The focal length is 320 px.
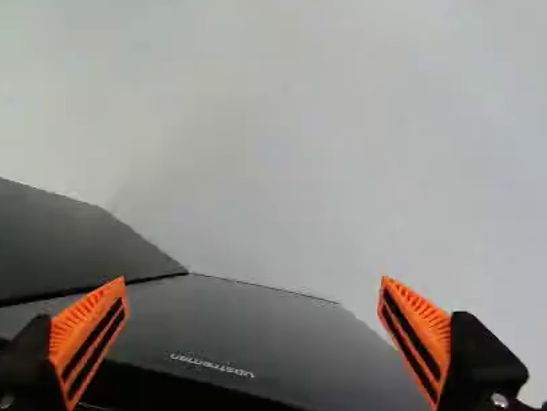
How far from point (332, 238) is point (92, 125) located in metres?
0.936

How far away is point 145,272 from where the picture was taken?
2.289 ft

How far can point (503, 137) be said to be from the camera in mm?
1066

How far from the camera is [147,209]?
3.484 ft

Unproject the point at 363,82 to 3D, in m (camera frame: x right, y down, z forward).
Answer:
(0.298, -0.413, 1.110)

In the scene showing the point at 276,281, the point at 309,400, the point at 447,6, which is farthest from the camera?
the point at 447,6

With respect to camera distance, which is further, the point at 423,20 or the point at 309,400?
the point at 423,20

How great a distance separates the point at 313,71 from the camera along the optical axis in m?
1.121

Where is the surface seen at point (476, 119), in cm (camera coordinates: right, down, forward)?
(64.7, -27.3, 107.7)

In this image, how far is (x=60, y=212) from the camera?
698mm

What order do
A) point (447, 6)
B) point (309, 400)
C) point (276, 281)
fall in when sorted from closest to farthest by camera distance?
point (309, 400), point (276, 281), point (447, 6)

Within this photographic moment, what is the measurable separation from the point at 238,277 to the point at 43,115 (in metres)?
0.946

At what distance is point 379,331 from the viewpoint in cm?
96.2

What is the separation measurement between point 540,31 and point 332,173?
842 millimetres

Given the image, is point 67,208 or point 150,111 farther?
point 150,111

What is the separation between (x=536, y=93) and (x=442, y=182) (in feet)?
1.410

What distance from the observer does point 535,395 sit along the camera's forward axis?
0.934m

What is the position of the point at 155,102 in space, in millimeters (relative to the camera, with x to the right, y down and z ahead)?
(-423, -368, 1125)

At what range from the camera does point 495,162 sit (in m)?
1.053

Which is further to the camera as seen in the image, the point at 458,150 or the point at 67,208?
the point at 458,150

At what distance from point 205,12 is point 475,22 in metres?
0.935

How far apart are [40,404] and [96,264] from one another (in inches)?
19.85

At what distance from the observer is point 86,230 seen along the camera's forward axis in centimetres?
69.2
